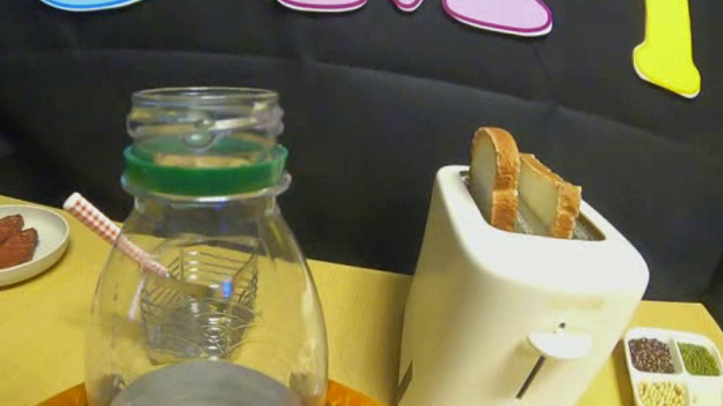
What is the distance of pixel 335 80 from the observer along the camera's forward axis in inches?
19.36

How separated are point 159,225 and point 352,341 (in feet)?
1.098

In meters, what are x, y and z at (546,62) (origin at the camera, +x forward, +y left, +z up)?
(0.488, -0.243, 0.188)

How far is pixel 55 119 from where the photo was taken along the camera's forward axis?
52.0cm

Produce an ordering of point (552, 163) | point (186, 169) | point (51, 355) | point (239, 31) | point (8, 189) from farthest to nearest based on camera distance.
point (8, 189), point (552, 163), point (239, 31), point (51, 355), point (186, 169)

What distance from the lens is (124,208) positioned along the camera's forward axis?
0.567 meters

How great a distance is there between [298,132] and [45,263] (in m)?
0.337

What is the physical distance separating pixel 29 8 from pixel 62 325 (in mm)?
540

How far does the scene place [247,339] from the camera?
8.4 centimetres

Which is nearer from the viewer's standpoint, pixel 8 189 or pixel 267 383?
pixel 267 383

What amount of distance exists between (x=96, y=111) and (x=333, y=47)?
337 mm

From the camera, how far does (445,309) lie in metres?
0.241

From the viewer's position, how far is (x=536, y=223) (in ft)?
0.922

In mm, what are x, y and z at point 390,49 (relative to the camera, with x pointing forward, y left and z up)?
(482, -44, 198)

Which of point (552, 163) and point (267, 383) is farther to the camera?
point (552, 163)

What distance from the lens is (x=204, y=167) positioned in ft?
0.257

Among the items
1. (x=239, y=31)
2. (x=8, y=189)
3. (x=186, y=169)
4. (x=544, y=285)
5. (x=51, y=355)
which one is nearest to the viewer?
(x=186, y=169)

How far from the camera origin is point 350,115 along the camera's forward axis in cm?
50.4

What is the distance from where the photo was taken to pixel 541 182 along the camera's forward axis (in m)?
0.289

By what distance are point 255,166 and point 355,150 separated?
0.439 metres

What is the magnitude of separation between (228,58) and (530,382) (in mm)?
479

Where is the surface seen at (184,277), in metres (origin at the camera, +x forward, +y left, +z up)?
(0.080, 0.034, -0.017)

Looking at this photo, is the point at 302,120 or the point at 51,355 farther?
the point at 302,120
